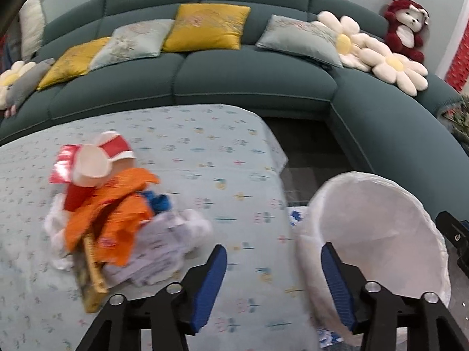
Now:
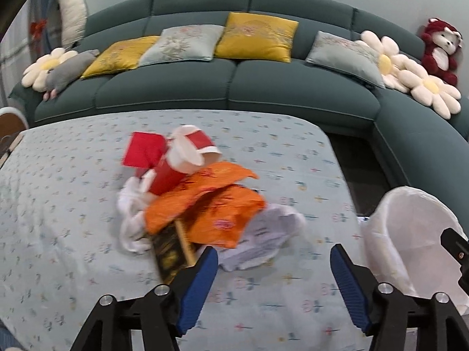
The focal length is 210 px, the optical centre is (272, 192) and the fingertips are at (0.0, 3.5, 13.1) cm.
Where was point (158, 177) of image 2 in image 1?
[69, 193]
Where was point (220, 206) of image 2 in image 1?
[109, 221]
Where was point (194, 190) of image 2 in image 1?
[96, 204]
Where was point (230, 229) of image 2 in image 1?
[115, 247]
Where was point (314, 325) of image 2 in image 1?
[231, 346]
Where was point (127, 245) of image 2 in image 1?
[57, 263]
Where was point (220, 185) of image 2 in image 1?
[116, 196]
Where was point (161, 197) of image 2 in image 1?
[75, 213]
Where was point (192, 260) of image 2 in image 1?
[97, 278]
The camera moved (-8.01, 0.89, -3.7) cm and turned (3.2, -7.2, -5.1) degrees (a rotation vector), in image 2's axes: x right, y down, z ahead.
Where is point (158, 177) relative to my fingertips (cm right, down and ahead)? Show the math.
Match in image 1: (69, 193)
Lens distortion: too large to triangulate
Depth ≈ 21.8 cm
Right of the camera ≈ -13.2 cm
Down from the camera ≈ -1.8 cm
Offset = (right, down, depth) - fingertips = (-13.2, -1.8, 21.8) - (0.0, 3.5, 13.1) = (-13.2, -5.3, 8.7) cm
Would the fingertips close on that exact spot? no
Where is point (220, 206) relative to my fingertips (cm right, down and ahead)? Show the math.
Match in image 1: (109, 221)
Lens distortion: too large to triangulate
Depth ≈ 20.1 cm
Right of the camera = (x - centre x) · depth / focal length = (220 - 272) · 20.1 / 210 = -5.0 cm
Down from the camera = (y - centre y) · depth / focal length = (206 - 192) · 20.1 / 210 = 1.3 cm
Offset = (right, down, depth) - fingertips = (-5.0, 1.3, 20.1) - (0.0, 3.5, 13.1) = (-5.0, -2.2, 7.0) cm
Would the fingertips close on that exact spot? no
